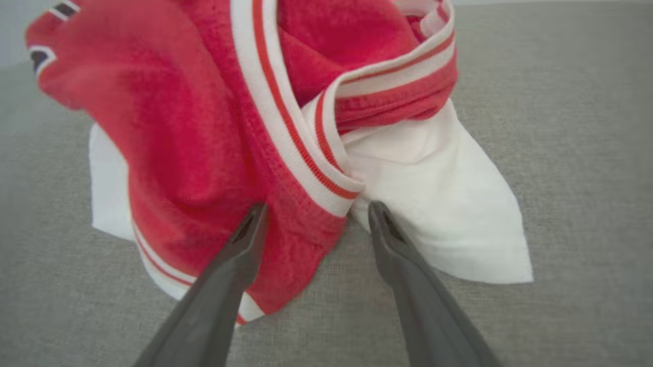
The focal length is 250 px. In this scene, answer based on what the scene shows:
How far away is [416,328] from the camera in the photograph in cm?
6.3

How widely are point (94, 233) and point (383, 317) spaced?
181 millimetres

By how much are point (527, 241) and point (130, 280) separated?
0.696 feet

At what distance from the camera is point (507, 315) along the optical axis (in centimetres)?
10.8

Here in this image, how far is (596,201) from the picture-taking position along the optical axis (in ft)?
0.431

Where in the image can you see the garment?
[204, 128]

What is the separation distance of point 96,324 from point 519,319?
8.16 inches

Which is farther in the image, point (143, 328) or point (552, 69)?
point (552, 69)

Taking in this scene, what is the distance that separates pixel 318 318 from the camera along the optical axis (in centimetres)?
11.6

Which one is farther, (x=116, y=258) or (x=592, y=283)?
(x=116, y=258)

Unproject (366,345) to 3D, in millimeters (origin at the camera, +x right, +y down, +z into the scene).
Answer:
(18, 72, 108)

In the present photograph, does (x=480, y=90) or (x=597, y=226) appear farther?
(x=480, y=90)

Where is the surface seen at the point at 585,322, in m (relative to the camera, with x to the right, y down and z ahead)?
(0.115, 0.062, 0.103)

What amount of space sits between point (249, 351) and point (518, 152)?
7.33 inches

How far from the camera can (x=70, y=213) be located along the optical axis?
16.4 centimetres

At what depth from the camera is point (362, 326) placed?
0.112 metres

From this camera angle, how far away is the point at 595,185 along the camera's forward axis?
0.137 metres

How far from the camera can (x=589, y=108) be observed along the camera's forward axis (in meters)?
0.166
